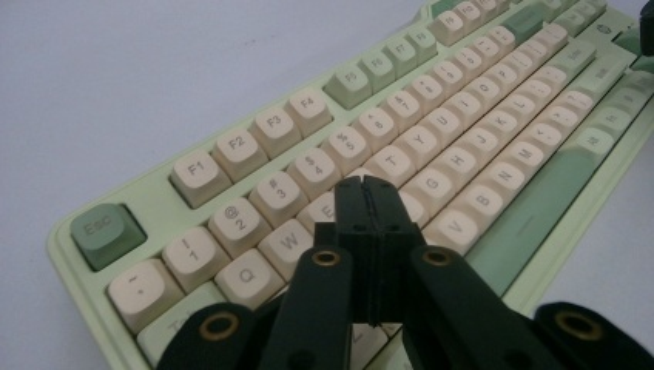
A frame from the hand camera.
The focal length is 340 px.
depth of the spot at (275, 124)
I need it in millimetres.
I'd say 146 millimetres.
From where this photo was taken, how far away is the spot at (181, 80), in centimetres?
21.6 centimetres.
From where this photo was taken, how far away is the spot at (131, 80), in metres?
Looks like 0.213 metres.
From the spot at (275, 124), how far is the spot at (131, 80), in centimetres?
13.0 centimetres
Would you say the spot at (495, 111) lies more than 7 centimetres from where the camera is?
yes
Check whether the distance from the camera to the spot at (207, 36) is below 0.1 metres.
no
